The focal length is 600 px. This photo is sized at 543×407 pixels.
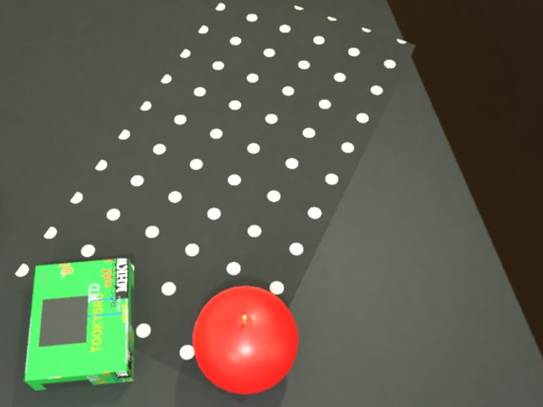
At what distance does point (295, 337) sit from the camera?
1.352ft

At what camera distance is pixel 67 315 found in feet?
1.433

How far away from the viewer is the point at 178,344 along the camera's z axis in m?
0.455

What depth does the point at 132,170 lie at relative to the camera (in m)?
0.537

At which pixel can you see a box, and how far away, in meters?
(81, 325), 0.433 meters

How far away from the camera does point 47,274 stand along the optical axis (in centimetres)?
45.3

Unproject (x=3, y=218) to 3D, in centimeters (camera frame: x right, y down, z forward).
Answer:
(-23.0, 1.3, 50.8)

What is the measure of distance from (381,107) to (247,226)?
18.3 centimetres

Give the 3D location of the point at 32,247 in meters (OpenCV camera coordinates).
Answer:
(-0.199, 0.036, 0.495)

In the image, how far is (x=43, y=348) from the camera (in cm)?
42.3

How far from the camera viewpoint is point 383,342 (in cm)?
46.1

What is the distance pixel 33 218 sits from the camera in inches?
20.04

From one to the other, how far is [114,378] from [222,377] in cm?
8.8
